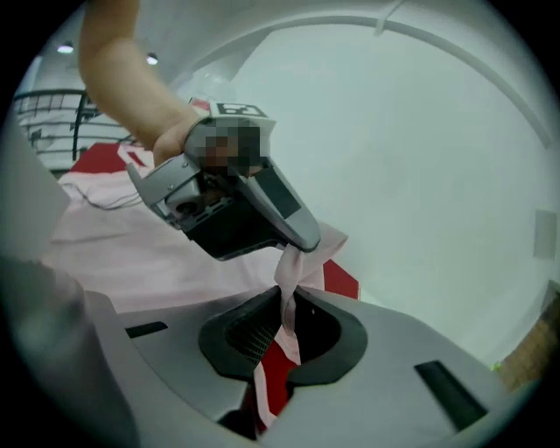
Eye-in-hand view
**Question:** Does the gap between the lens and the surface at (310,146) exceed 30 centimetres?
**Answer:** Yes.

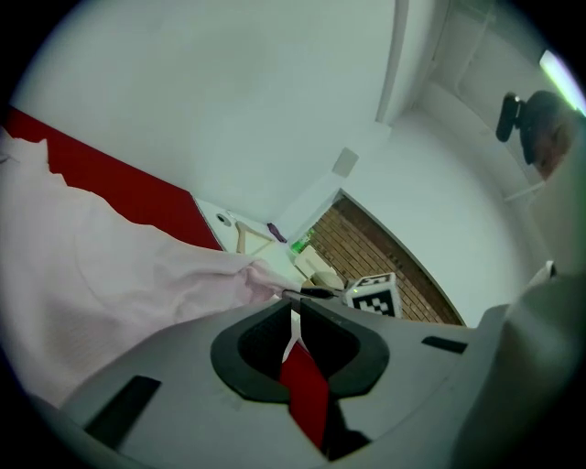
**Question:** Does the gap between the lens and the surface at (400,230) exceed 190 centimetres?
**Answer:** No.

